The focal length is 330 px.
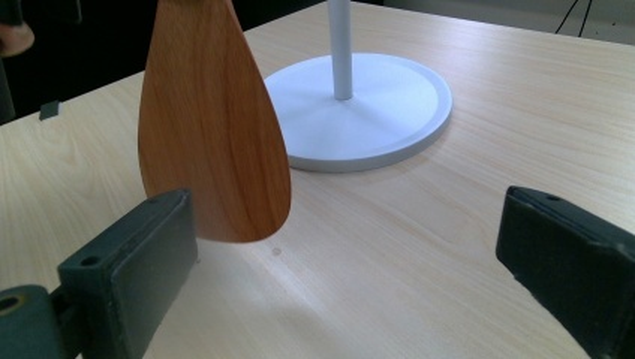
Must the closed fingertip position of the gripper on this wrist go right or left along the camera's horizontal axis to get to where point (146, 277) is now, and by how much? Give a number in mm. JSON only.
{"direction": "left", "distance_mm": 45}

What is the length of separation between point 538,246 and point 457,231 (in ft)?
0.450

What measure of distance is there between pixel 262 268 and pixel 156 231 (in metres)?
0.140

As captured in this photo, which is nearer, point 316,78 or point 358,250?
point 358,250

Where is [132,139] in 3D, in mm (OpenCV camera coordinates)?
(-192, -41, 338)

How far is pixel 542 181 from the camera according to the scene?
0.233m

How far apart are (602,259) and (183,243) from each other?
9.4 cm

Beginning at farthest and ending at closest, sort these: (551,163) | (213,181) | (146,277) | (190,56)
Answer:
(551,163) > (213,181) > (190,56) > (146,277)

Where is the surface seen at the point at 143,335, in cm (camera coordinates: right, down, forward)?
(-3.6, 3.3, 6.8)

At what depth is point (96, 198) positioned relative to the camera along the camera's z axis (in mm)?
275

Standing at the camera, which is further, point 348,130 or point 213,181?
point 348,130

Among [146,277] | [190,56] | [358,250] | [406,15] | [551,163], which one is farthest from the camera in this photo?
[406,15]

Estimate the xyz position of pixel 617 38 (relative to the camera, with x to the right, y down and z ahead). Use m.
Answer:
(1.009, -0.474, 1.088)

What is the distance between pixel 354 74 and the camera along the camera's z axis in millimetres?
364

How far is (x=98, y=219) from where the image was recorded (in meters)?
0.256

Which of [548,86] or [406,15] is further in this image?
[406,15]

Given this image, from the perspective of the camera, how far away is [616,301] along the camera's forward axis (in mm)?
62

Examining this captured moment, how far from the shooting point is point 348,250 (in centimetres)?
20.9

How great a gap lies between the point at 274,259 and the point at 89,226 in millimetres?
155

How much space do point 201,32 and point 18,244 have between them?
23.6cm

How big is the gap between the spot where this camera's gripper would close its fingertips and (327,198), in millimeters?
133

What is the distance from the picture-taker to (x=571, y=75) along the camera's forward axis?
0.334 meters

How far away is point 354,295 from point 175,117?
0.134 m

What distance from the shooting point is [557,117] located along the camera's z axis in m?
0.285

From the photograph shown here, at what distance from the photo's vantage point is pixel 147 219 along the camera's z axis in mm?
75

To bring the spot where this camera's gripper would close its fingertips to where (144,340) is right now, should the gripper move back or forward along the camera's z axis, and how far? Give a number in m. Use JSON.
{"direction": "back", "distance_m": 0.044}

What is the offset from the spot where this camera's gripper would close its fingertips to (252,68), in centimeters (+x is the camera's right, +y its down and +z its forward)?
(-3.5, -5.2, 1.9)
